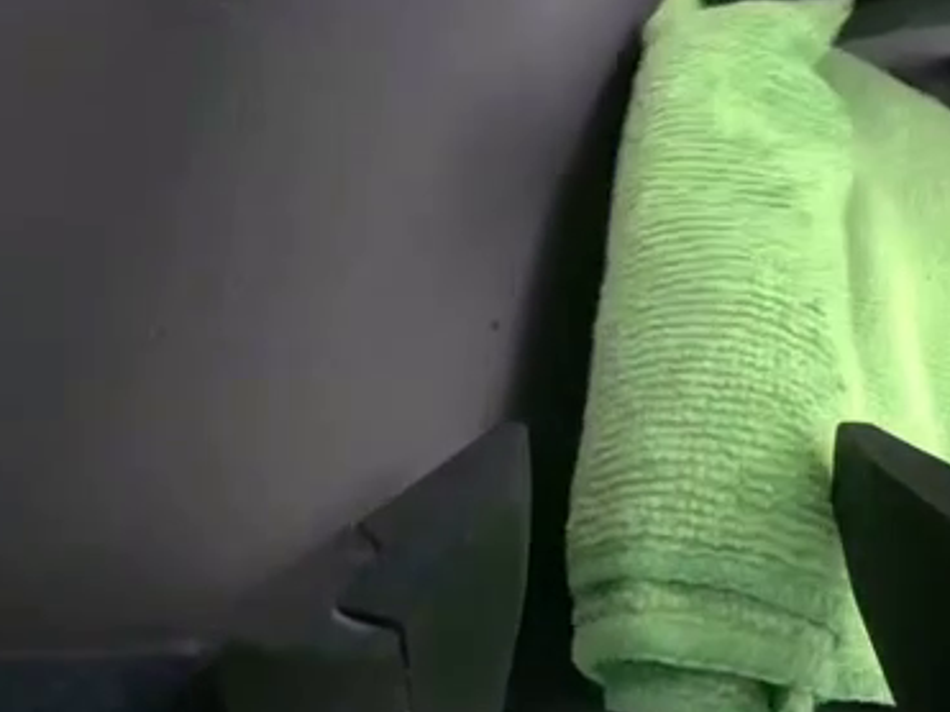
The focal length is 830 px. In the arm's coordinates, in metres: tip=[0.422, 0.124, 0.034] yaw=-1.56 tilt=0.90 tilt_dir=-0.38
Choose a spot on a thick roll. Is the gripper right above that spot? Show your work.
Thick roll: pixel (702, 359)
Where the gripper would land: (654, 463)
Gap right in the picture ~ 0.007 m
Gap up in the picture ~ 0.016 m
Picture right, in the arm's axes = (cos(yaw), sin(yaw)) = (cos(-1.56), sin(-1.56)) = (0.011, -1.000)
Picture up, in the arm's axes = (-sin(yaw), cos(yaw)) = (1.000, 0.011)
Move = gap right * picture right + gap up * picture up = 0.007 * (0.011, -1.000) + 0.016 * (1.000, 0.011) = (0.016, -0.007) m
Target = tip + move = (0.422, 0.124) + (0.016, -0.007) = (0.438, 0.117) m
Distance to move = sqrt(0.016**2 + (-0.007)**2) = 0.017 m
Lined up (within 0.02 m)? 0.017 < 0.02, so yes
